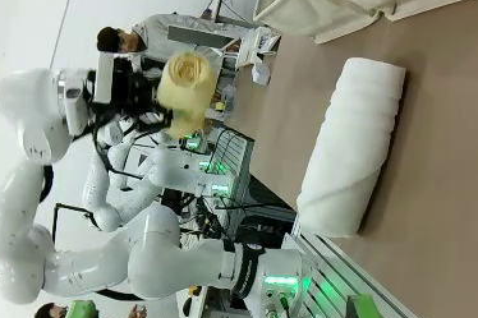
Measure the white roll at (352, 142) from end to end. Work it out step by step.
Physical span ~ 20.9 cm
Opposite edges: (322, 234), (379, 63)
Apparent span = sqrt((379 - 322)**2 + (234 - 63)**2) = 180 px
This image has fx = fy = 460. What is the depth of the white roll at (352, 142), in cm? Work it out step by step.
Depth = focal length * physical span / apparent span = 460 * 20.9 / 180 = 53.4 cm
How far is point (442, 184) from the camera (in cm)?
41.6
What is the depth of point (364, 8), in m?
0.576
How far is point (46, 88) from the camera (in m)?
0.725
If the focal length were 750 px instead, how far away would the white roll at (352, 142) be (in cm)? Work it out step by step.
Depth = focal length * physical span / apparent span = 750 * 20.9 / 180 = 87.1 cm
